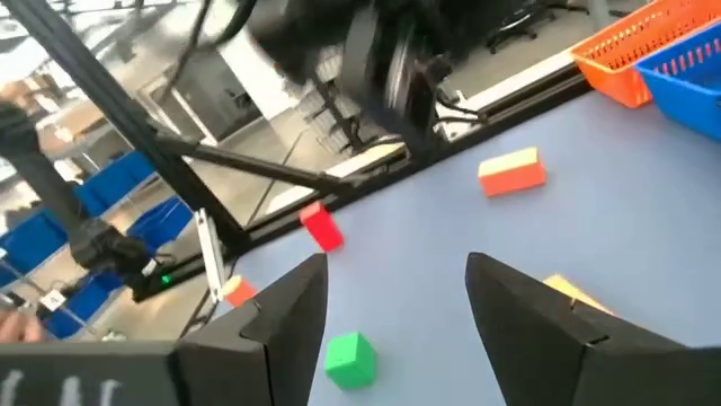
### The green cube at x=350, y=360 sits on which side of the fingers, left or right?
left

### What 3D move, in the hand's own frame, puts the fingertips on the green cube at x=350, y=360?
left: 1.9 cm / down: 15.3 cm / forward: 12.3 cm

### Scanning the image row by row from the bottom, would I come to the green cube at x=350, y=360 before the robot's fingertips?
yes

